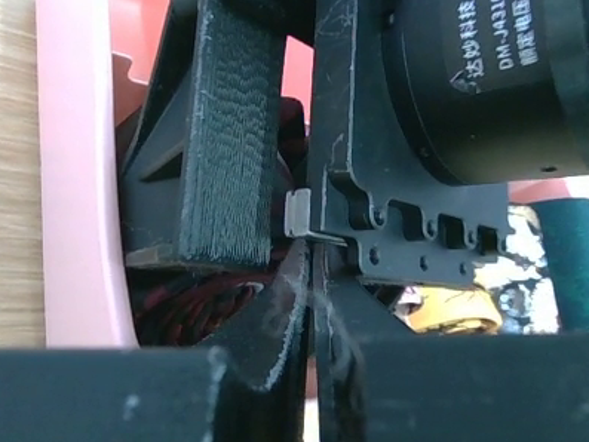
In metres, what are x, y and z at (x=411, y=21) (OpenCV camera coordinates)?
(0.022, -0.038, 0.108)

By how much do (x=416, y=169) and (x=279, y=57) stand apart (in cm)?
3.9

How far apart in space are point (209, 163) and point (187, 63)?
0.043 m

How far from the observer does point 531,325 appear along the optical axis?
10.44 inches

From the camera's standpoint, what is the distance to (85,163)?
0.554 ft

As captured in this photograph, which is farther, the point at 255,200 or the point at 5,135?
the point at 5,135

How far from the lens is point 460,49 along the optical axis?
0.103m

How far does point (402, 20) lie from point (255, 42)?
0.032 m

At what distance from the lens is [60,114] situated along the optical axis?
0.205 meters

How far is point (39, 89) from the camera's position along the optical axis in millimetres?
243

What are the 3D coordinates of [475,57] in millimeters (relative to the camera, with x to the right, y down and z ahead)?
(33, -30, 102)

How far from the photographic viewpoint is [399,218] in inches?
4.91

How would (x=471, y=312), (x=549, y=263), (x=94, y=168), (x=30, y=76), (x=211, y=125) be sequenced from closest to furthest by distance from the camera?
(x=211, y=125) < (x=94, y=168) < (x=471, y=312) < (x=30, y=76) < (x=549, y=263)

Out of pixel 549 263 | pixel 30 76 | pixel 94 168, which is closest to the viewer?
pixel 94 168

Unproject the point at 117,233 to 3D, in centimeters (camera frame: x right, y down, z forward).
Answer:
(-4.6, 0.3, 15.4)

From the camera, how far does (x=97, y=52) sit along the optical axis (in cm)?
17.2

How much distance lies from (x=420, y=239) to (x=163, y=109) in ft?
0.241

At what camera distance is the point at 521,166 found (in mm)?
117

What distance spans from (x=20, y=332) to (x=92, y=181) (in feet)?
0.254

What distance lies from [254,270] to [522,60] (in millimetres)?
66

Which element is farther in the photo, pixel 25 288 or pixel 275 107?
pixel 25 288

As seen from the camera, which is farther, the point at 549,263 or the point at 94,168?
the point at 549,263

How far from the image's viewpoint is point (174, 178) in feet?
0.470
